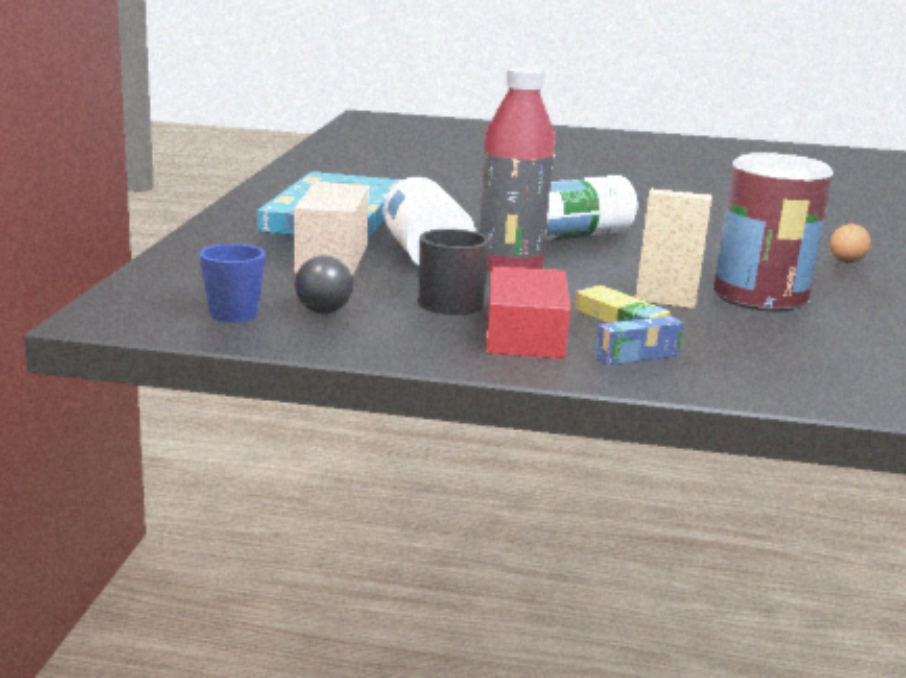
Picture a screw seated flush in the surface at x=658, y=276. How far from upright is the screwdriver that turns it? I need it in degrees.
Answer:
90
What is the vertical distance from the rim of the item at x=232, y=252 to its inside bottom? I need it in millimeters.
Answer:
42
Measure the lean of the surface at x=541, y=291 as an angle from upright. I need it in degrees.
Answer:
90
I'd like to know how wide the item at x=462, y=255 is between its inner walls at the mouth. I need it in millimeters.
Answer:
45
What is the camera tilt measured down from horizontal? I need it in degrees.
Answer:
21
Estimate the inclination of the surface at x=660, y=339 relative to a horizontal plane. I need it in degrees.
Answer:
90
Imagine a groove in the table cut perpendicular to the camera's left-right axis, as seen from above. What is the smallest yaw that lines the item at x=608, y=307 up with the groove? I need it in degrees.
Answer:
41
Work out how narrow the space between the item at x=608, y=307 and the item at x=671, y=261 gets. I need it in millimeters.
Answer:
32
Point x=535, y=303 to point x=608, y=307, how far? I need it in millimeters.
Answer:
97
